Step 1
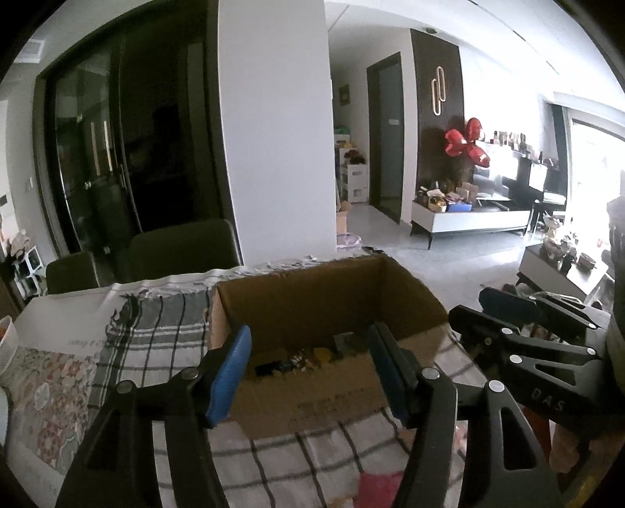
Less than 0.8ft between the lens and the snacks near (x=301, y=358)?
no

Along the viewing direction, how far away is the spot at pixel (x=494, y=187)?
about 7.4ft

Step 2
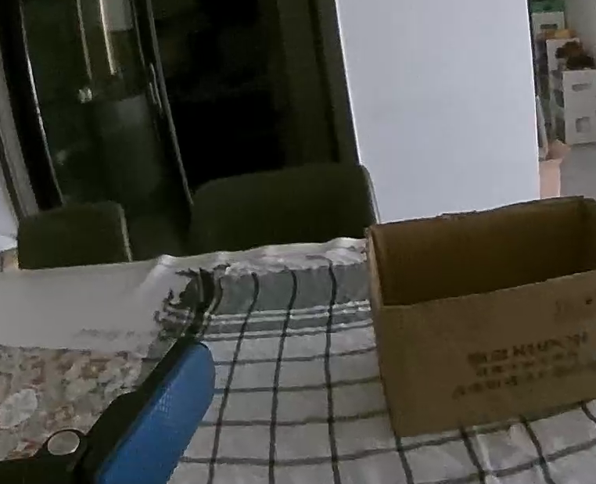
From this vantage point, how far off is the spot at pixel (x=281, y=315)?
about 2.1ft

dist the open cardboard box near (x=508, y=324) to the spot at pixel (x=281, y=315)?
about 1.2ft

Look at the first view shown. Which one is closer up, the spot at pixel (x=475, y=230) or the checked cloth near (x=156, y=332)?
the checked cloth near (x=156, y=332)

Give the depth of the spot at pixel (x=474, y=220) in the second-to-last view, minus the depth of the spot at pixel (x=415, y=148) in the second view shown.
1.9ft

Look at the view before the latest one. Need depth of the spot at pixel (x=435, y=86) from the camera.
about 5.3ft

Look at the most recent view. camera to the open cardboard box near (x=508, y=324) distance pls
about 1.1ft

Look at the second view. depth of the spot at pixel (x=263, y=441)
about 1.5ft

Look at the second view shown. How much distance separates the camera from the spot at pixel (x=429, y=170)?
about 4.9ft

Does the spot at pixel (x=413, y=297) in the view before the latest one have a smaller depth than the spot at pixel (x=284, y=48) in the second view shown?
yes

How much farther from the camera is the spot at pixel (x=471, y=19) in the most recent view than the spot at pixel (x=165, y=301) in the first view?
2.6ft

